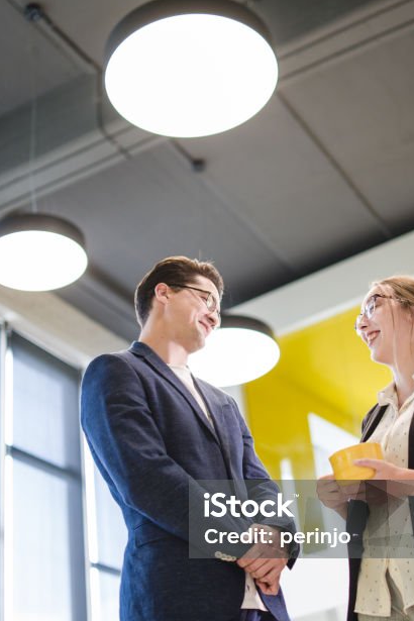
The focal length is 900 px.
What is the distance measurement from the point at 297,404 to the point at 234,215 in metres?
1.54

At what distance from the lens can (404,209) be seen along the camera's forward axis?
20.1 feet

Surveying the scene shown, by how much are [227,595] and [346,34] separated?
351 centimetres

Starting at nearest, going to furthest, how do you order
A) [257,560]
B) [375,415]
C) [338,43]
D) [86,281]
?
1. [257,560]
2. [375,415]
3. [338,43]
4. [86,281]

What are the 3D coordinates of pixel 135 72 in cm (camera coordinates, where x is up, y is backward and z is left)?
(86, -332, 26)

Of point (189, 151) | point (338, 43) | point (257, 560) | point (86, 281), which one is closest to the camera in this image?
point (257, 560)

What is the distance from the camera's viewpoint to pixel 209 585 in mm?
1386

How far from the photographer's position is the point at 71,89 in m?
4.95

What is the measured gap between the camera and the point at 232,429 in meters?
1.71

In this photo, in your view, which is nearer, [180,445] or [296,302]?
[180,445]

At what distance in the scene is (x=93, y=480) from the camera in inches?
252

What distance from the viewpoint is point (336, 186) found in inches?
231

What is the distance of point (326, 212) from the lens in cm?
608

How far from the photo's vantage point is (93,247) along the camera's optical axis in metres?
6.21

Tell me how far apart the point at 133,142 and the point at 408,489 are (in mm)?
3728

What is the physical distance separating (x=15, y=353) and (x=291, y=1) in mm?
3005

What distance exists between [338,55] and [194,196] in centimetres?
162

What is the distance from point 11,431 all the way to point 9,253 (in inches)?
64.4

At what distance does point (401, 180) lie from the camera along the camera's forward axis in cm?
588

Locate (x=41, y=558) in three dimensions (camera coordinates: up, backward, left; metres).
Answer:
(-1.55, -5.64, 1.03)

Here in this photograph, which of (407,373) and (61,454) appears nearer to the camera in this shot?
(407,373)

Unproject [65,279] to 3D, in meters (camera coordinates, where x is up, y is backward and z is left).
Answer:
(0.16, -4.71, 0.73)

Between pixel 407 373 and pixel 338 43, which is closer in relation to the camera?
pixel 407 373
